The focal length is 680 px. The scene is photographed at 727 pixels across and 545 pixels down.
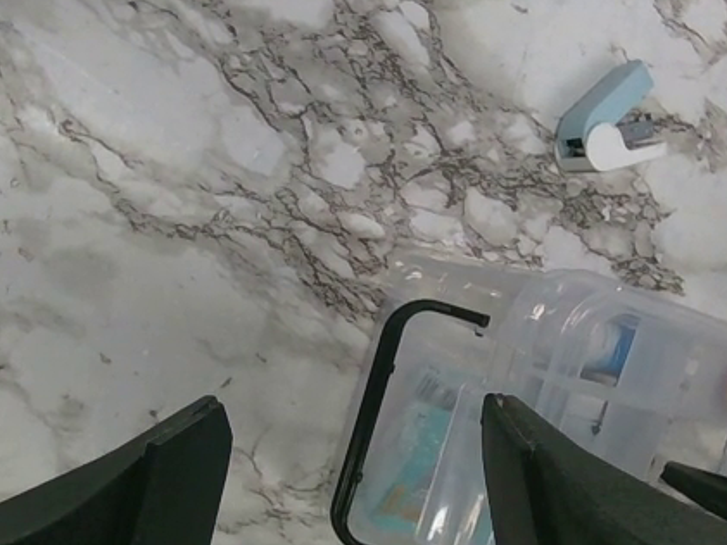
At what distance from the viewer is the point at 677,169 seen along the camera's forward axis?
42.2 cm

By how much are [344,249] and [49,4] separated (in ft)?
0.519

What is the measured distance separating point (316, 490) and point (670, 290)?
0.860ft

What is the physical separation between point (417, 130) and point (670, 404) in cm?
17.6

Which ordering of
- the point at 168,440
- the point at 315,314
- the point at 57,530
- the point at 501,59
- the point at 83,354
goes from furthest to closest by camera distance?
the point at 501,59
the point at 315,314
the point at 83,354
the point at 168,440
the point at 57,530

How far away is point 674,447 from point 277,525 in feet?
0.642

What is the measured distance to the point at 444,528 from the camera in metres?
0.243

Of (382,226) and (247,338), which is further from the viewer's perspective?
(382,226)

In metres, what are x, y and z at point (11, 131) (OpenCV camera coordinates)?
(-0.137, -0.054, 0.271)

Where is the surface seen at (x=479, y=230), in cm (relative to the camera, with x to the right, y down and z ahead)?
(6.2, -2.2, 36.6)

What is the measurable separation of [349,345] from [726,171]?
283 mm

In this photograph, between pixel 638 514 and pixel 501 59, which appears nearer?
pixel 638 514

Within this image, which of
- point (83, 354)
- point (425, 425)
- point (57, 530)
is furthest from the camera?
point (425, 425)

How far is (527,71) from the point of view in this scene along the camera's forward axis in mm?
366

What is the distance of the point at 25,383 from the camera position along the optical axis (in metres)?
0.283

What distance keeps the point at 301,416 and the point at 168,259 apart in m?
0.101

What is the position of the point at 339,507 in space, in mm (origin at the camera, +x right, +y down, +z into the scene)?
(-10, 97, 274)

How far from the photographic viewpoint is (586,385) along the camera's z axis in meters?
0.249

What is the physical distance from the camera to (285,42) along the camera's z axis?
1.019 feet

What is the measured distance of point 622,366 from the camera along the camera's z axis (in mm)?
257

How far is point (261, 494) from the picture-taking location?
1.097 feet

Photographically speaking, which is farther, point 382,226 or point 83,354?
point 382,226

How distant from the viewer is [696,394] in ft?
0.921
